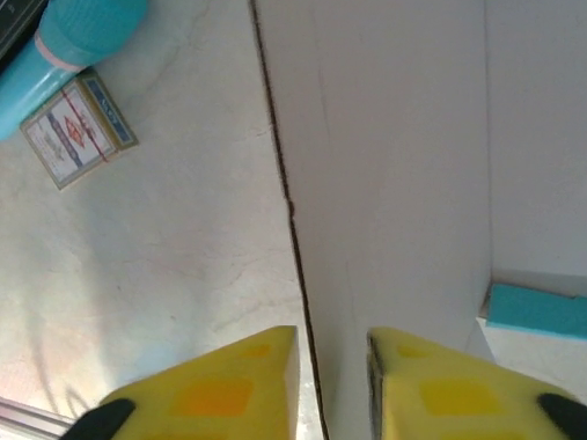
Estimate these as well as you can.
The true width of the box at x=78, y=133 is 0.057 m.
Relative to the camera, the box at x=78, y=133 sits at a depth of 0.328 m.
